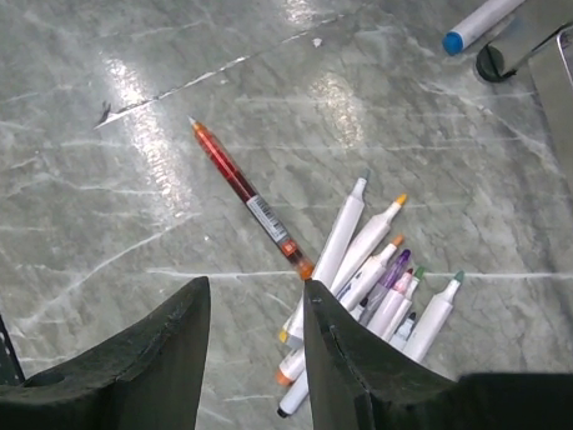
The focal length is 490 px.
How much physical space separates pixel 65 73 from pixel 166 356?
274mm

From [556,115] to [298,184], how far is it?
0.138 m

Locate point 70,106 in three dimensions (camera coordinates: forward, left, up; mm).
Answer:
(310, 138, 69)

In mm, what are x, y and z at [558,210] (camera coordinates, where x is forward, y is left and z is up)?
(287, -157, 2)

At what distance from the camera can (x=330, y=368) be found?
8.5cm

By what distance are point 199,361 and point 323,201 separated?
0.177m

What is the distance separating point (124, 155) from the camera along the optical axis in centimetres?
30.6

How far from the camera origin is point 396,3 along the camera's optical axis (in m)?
0.297

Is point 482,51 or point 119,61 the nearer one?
point 482,51

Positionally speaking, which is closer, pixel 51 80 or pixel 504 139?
pixel 504 139

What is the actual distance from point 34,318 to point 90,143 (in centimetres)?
11.8

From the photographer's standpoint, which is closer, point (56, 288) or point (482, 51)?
point (482, 51)

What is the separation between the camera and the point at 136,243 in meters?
0.305

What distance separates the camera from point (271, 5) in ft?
0.991

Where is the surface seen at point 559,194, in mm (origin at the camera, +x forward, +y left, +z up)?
(288, -158, 12)

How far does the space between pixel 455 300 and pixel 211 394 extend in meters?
0.158

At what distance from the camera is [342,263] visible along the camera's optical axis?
29.0cm

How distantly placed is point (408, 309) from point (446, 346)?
0.108 ft

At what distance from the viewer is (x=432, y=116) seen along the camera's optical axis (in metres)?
0.293

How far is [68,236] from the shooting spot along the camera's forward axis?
308 mm

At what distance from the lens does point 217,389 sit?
0.299 meters
